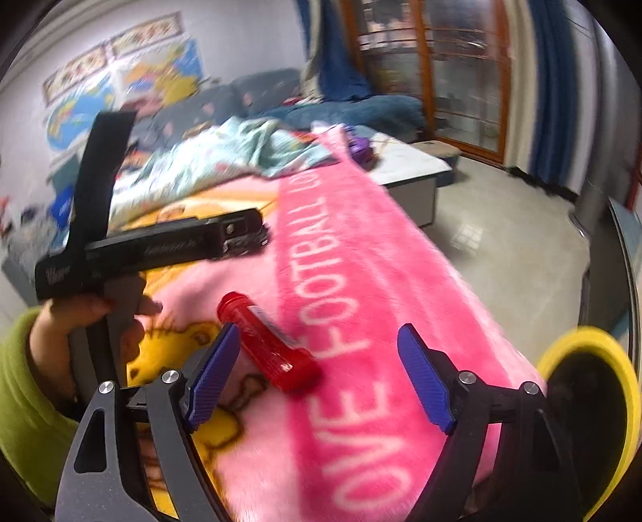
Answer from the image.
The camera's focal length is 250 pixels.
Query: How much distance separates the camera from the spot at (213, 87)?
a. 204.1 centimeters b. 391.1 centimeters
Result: a. 204.1 centimeters
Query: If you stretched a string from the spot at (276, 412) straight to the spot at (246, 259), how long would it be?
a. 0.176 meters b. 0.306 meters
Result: a. 0.176 meters
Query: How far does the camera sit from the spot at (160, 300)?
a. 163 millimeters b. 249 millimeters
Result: b. 249 millimeters
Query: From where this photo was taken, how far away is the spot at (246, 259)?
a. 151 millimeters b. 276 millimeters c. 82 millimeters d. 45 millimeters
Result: b. 276 millimeters
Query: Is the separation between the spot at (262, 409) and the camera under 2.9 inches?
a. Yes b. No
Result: b. No
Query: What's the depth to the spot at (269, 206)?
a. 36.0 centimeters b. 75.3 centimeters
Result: a. 36.0 centimeters
